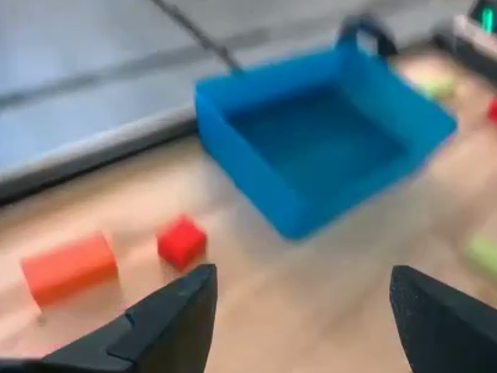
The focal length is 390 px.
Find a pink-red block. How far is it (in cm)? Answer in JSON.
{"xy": [183, 237], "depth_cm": 32.3}
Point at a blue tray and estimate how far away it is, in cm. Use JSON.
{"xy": [317, 126], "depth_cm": 49.5}
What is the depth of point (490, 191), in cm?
48.7
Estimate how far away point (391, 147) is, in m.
0.500
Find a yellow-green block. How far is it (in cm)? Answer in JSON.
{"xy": [489, 254], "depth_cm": 40.2}
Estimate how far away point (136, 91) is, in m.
1.741
